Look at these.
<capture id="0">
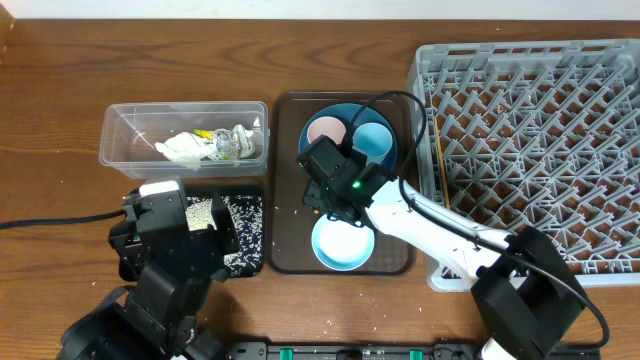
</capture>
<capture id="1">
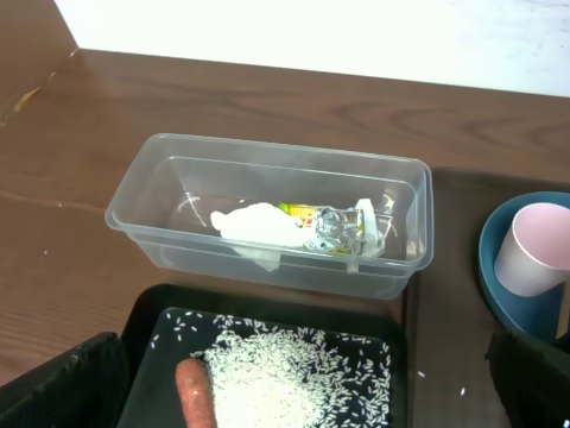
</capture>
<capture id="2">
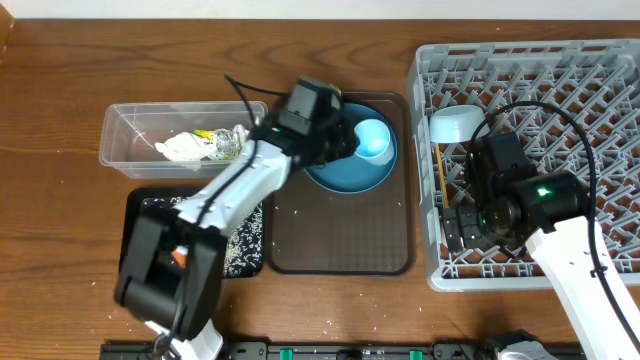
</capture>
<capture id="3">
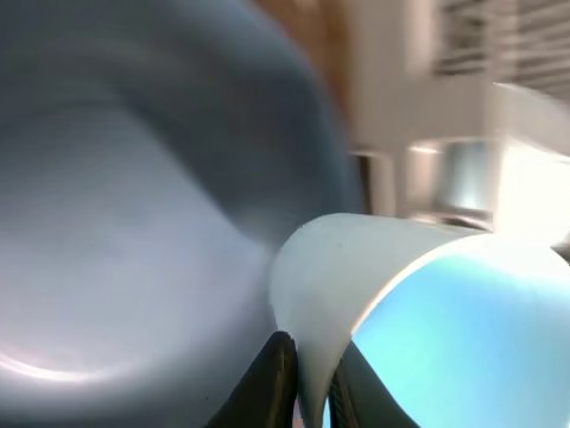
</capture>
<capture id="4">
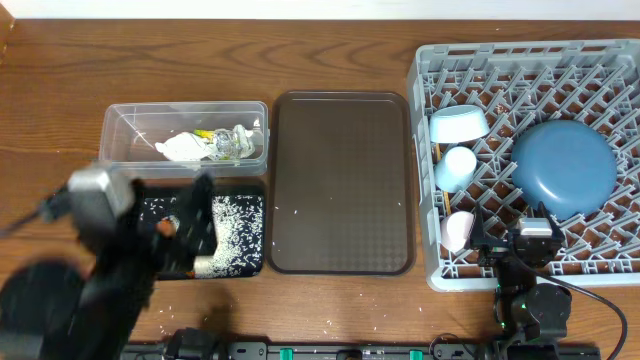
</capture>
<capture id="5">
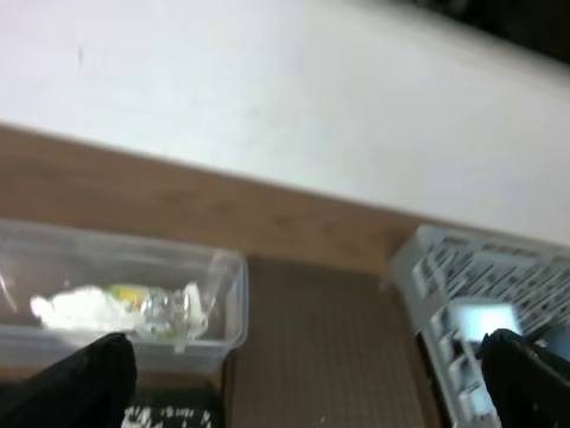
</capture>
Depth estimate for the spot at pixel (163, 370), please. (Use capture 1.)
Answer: I'd estimate 39 cm.
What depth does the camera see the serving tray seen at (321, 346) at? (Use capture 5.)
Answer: That's 57 cm.
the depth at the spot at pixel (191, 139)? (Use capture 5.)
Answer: 72 cm.
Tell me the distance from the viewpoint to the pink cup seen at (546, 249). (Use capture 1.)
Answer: Roughly 36 cm.
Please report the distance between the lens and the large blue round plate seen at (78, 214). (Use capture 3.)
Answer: That's 16 cm.
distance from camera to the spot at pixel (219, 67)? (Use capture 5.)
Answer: Somewhere near 63 cm.
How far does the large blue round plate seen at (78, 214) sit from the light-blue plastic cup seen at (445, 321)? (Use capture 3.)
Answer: Approximately 15 cm.
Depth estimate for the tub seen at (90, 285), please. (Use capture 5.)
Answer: The tub seen at (90, 285) sits about 53 cm away.
